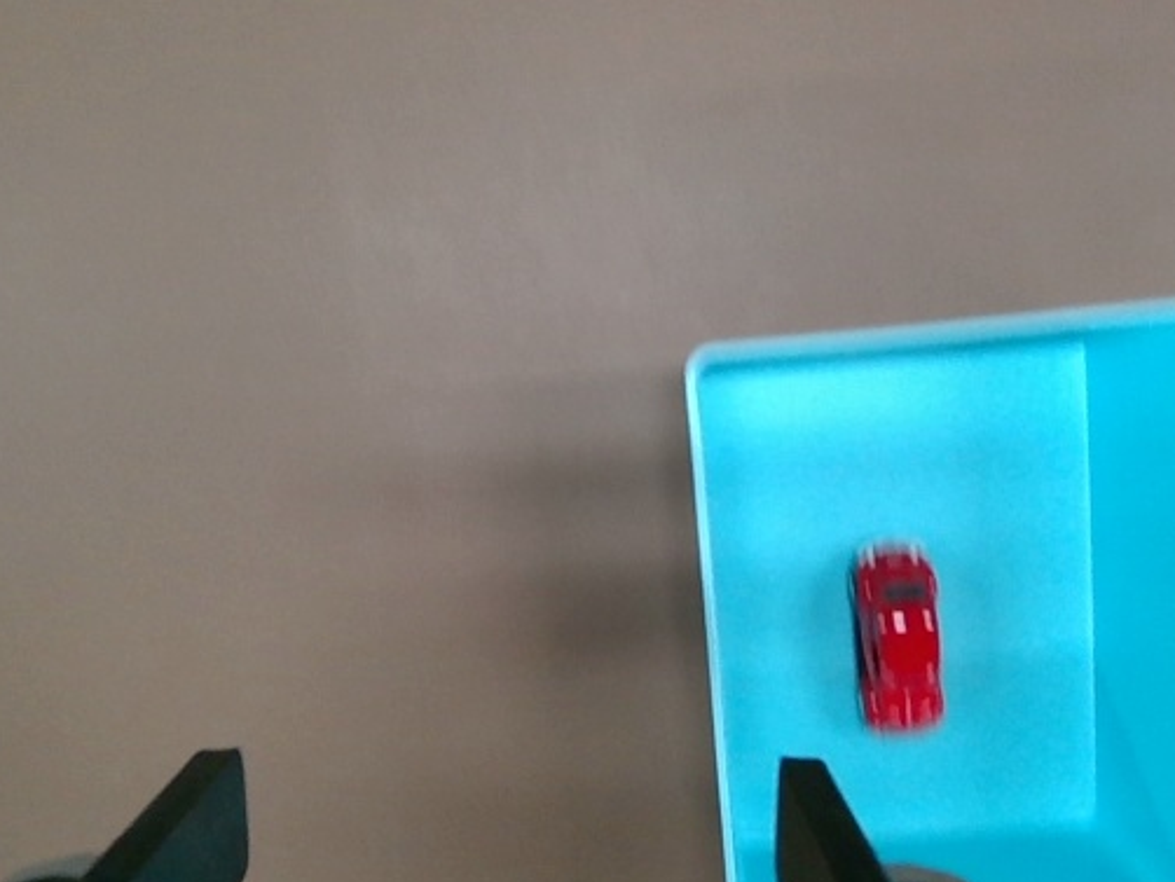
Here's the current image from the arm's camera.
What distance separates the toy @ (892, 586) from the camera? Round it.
20 in
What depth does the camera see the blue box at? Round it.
20 in
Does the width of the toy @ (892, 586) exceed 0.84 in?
yes
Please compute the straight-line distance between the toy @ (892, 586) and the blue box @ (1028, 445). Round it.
5 in
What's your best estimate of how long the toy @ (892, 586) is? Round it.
4 in
